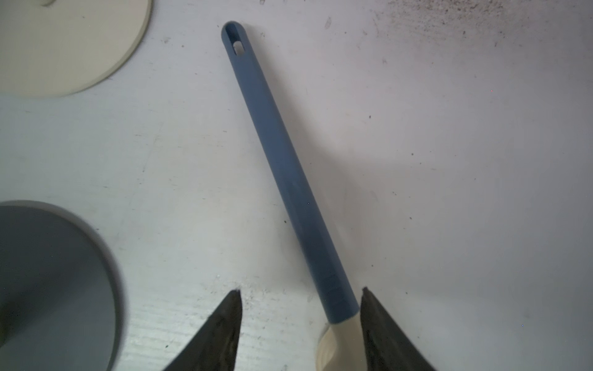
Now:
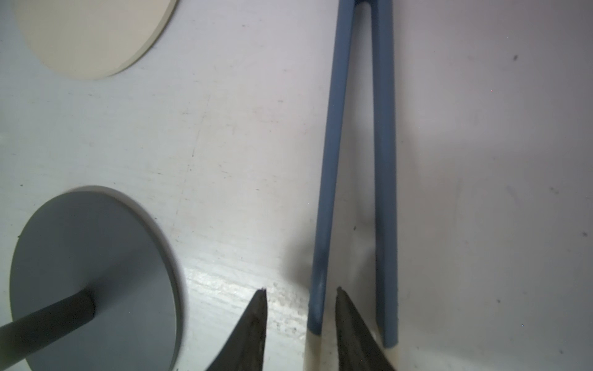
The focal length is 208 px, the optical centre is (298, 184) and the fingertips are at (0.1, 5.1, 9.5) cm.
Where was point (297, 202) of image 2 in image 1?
[237, 208]
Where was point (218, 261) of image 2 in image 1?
[163, 264]
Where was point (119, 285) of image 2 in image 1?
[46, 301]
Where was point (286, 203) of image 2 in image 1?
[229, 209]
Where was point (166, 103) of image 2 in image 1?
[120, 126]
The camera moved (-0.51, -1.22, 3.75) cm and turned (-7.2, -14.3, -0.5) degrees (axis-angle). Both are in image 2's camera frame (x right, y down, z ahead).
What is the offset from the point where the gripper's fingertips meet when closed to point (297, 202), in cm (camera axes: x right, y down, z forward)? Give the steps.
Same point in image 1: (237, 208)
Lens distortion: small
Without the rotation = (237, 208) rotated by (7.2, 14.3, 0.5) degrees = (291, 181)
Parallax in y = 181 − 202 = -21 px
Pixels from centre = 181 − 184 = -3 px
Depth = (focal length × move down − pixels from centre × move ahead) ÷ parallax = (208 × (-1.22) − (-3) × 3.75) ÷ (-21) = (-253.76 − (-11.25)) ÷ (-21) = -242.51 ÷ (-21) = 11.5 cm
Right of the camera = (x − centre x) × depth ÷ focal length = (297 − 298) × 11.5 ÷ 208 = -0.1 cm
Down from the camera = (y − centre y) × depth ÷ focal length = (202 − 184) × 11.5 ÷ 208 = 1.0 cm
From the fingertips = (right, down, depth) − fingertips = (-0.1, 1.0, 11.5) − (0.1, 5.1, 9.5) = (-0.2, -4.1, 2.0) cm
Would closing now pinch that exact spot? no
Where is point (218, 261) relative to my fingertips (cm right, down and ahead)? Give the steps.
Same point in image 1: (163, 264)
Lens distortion: small
Without the rotation = (163, 264) rotated by (7.2, 14.3, 0.5) degrees = (230, 227)
Parallax in y = 227 − 261 = -34 px
Pixels from centre = 227 − 184 = 43 px
Depth = (focal length × move down − pixels from centre × move ahead) ÷ parallax = (208 × (-1.22) − 43 × 3.75) ÷ (-34) = (-253.76 − 161.25) ÷ (-34) = -415.01 ÷ (-34) = 12.2 cm
Right of the camera ≈ -4.7 cm
Down from the camera ≈ 4.2 cm
From the fingertips = (right, down, depth) − fingertips = (-4.7, 4.2, 12.2) − (0.1, 5.1, 9.5) = (-4.8, -0.9, 2.7) cm
Would closing now pinch that exact spot? no
